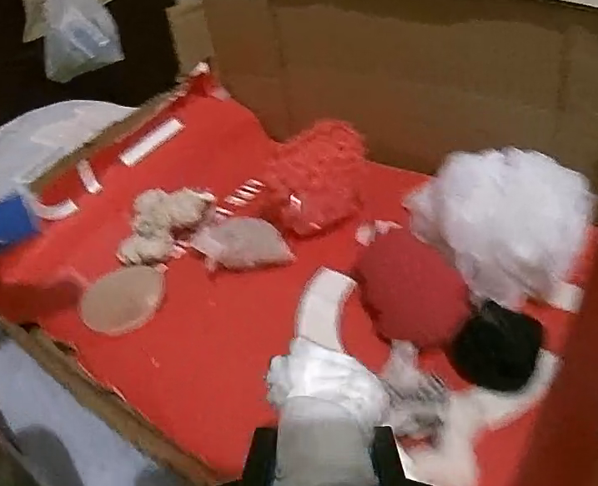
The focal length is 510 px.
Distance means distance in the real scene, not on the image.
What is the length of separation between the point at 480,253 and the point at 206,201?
17.7 cm

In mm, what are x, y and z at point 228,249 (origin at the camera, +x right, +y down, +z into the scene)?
(-40, 3, 293)

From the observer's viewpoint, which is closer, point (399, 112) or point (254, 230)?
point (254, 230)

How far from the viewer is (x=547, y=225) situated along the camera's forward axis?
0.226m

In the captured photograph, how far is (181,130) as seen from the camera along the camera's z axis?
0.401 meters

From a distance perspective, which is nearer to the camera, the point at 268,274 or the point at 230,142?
the point at 268,274

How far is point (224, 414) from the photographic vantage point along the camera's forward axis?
0.225 meters

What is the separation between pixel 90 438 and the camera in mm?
228

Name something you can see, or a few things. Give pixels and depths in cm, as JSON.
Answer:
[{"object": "black ball", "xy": [499, 340], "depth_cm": 20.3}, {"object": "white soft roll", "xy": [328, 440], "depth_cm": 9.7}]

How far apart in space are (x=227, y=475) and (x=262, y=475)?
12.1 centimetres

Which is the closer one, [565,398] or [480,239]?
[565,398]

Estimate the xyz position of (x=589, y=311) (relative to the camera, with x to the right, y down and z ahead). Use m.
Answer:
(0.153, 0.032, 0.239)

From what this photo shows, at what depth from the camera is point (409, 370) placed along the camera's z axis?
0.222 m

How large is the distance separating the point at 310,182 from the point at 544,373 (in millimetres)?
166

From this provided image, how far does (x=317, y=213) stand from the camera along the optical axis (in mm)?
303

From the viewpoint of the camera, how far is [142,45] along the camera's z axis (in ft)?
4.857

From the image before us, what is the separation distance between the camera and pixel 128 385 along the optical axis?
9.59 inches

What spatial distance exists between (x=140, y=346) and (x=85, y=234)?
11.3cm
